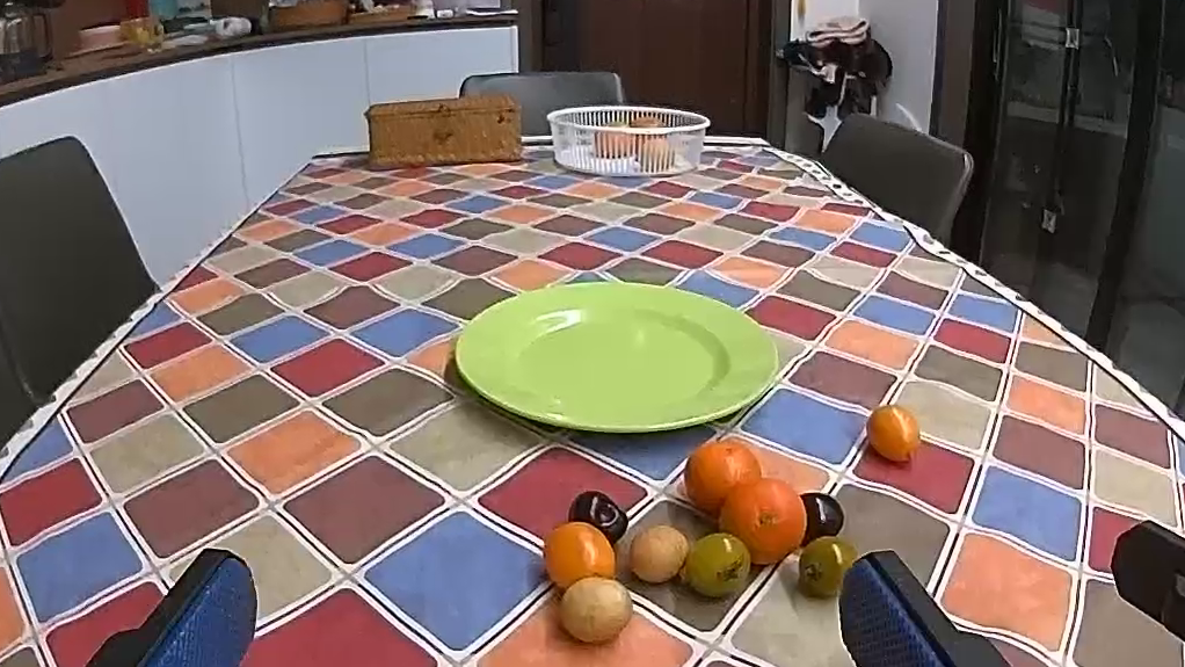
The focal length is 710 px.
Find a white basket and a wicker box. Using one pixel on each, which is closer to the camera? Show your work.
White basket: pixel (627, 138), depth ≈ 100.2 cm
Wicker box: pixel (442, 131), depth ≈ 112.4 cm
Compare the depths: 100.2 < 112.4
Answer: white basket
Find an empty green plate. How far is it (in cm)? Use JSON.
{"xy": [615, 355], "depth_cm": 51.2}
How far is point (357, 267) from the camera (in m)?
0.71
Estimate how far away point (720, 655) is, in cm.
27.5
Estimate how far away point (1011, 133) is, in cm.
171.1
